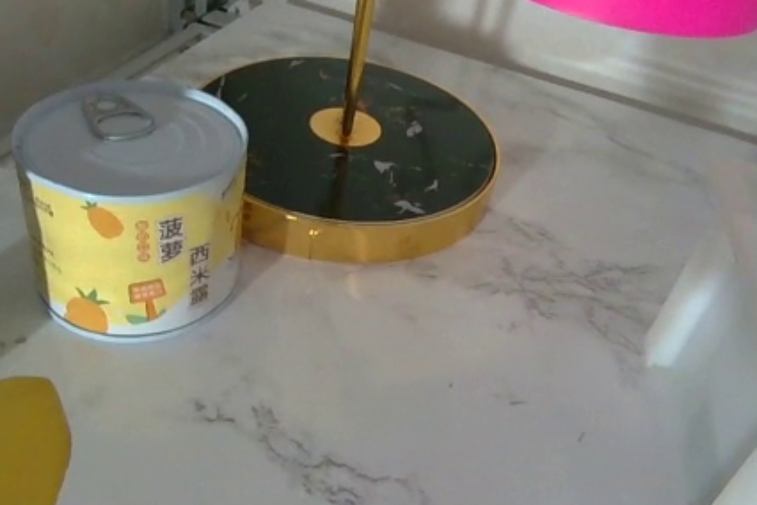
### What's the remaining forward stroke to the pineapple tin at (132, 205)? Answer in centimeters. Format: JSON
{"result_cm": 11.3}

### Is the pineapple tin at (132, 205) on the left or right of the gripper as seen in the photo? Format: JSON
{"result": "left"}

